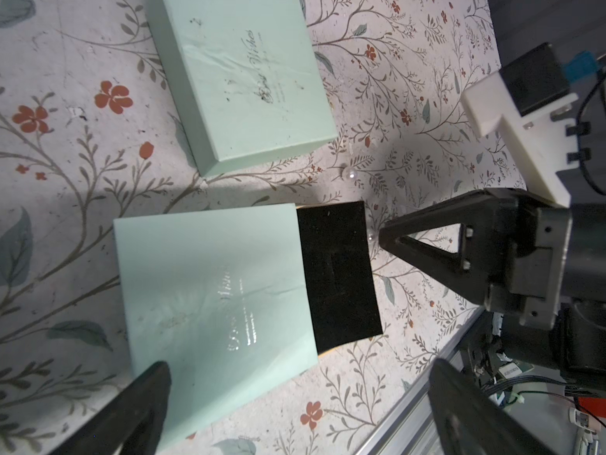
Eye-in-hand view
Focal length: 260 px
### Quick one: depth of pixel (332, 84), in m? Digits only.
0.238

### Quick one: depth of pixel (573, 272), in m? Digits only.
0.150

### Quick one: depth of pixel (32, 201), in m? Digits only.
0.117

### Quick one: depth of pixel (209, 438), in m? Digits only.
0.151

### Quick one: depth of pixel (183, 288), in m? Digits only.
0.118

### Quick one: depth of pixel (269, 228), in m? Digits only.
0.145

